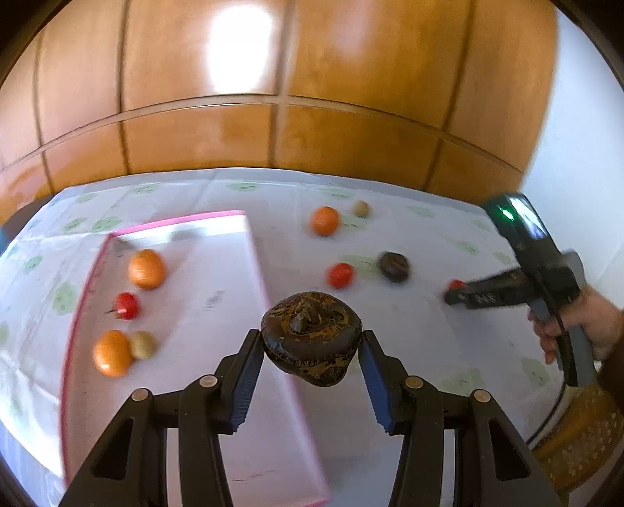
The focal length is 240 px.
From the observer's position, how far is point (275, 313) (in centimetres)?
11.1

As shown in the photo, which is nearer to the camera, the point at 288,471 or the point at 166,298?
the point at 288,471

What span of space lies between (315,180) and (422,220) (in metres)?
0.22

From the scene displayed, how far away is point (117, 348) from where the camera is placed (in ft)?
0.43

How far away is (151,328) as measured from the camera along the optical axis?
176mm

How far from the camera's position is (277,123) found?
418 millimetres

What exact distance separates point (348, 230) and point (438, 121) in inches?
14.91

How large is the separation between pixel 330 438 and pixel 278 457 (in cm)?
4.0

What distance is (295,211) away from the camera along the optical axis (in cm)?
35.2

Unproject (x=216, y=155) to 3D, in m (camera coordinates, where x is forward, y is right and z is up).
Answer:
(0.447, -0.202, 0.253)

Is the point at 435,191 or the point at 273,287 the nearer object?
the point at 273,287

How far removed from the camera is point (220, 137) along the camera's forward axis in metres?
0.42

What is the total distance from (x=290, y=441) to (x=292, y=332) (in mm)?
95

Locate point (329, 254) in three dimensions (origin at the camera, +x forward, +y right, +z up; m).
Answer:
(0.291, 0.024, 0.021)

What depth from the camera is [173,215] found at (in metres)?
0.31

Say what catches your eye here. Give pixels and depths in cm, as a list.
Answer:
- small tan fruit [142, 344]: 14.5 cm
- pink-rimmed tray [171, 224]: 25.1 cm
- dark brown fruit [311, 337]: 9.9 cm
- stem [111, 311]: 17.6 cm

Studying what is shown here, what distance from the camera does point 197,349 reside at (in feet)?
0.56

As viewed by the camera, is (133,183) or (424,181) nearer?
(133,183)
